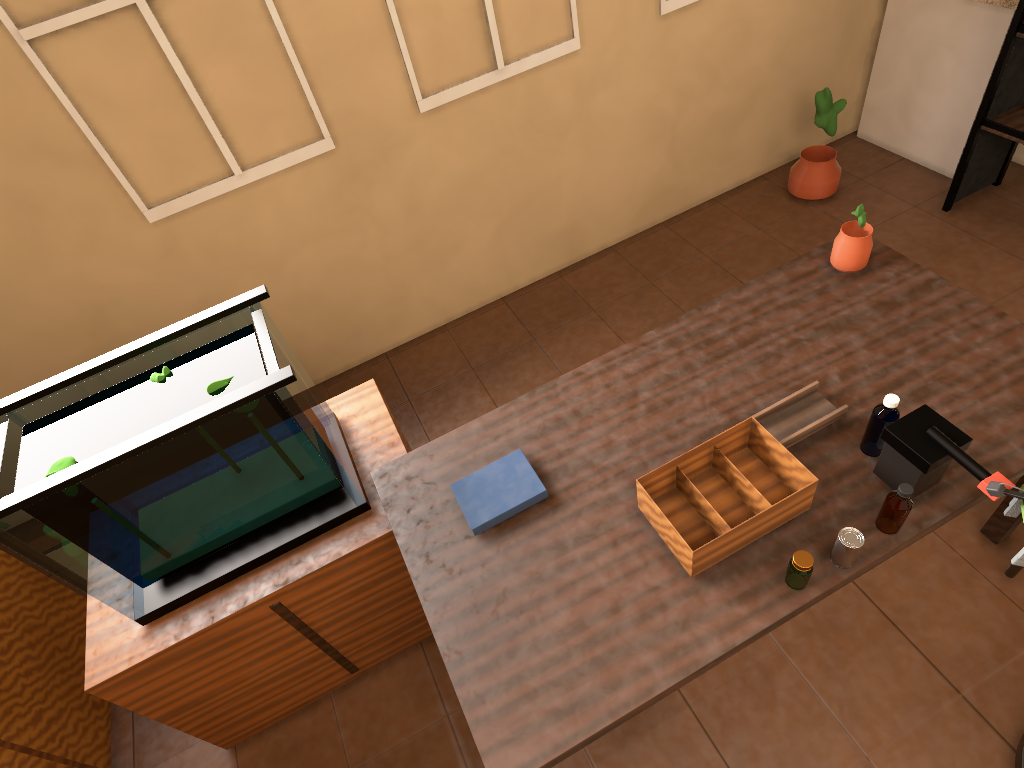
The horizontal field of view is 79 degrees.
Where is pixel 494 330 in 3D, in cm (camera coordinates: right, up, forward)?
(-9.2, 28.1, 324.7)

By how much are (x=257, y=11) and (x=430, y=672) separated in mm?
2361

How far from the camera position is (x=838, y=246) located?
1940 mm

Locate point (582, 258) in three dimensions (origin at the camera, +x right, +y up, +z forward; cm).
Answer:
(39.8, 70.8, 349.0)

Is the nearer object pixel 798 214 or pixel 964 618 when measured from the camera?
pixel 964 618

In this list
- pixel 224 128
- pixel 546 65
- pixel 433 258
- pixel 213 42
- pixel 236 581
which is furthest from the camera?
pixel 433 258

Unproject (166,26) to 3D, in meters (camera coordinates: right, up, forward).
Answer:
(-1.142, 1.182, 2.044)

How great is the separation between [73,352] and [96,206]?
0.67m

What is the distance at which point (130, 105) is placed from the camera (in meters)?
2.14

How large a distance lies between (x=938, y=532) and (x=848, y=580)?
1.04 m

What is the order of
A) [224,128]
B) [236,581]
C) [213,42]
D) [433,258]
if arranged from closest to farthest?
[236,581] → [213,42] → [224,128] → [433,258]

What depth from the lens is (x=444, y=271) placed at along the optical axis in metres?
3.14

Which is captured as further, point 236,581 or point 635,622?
point 236,581

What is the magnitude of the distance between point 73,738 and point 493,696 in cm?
165.6

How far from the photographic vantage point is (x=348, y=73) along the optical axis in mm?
2371

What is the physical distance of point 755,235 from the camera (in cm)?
334.6

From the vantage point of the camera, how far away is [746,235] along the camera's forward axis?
3.36 metres

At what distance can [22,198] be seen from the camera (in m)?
2.17

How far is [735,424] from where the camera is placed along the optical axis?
5.520 ft

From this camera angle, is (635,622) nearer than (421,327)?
Yes

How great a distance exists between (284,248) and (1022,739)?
9.961 ft

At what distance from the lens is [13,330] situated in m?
2.43

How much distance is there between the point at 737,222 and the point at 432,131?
1794mm
